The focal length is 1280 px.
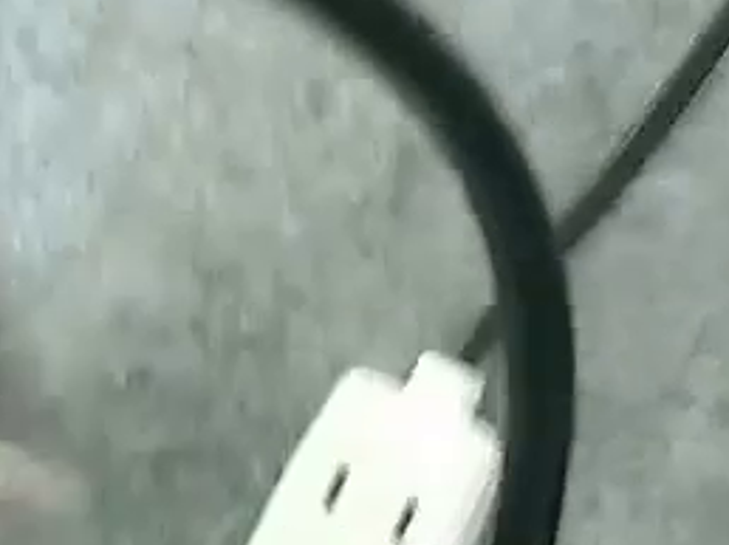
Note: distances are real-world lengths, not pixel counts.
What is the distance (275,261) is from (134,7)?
57 mm

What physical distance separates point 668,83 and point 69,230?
0.113m

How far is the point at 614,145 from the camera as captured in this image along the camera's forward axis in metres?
0.228

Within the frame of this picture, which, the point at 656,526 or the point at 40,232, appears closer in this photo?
the point at 656,526

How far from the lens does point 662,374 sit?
0.217m

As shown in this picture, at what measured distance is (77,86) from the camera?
0.255 metres

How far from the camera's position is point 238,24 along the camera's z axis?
250 millimetres

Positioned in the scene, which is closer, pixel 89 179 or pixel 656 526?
pixel 656 526

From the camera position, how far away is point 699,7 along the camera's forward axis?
229 millimetres

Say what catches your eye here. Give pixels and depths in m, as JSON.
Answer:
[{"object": "outlet block", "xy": [343, 489], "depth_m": 0.207}]

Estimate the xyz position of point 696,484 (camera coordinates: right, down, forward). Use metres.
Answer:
(0.056, 0.036, 0.211)

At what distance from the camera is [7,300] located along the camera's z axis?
248 mm

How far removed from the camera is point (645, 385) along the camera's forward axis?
21.7 cm

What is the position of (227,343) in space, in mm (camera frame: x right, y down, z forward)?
(-24, 13, 236)

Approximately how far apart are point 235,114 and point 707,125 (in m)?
0.087

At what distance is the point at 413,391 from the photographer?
0.213m

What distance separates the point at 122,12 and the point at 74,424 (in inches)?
3.08
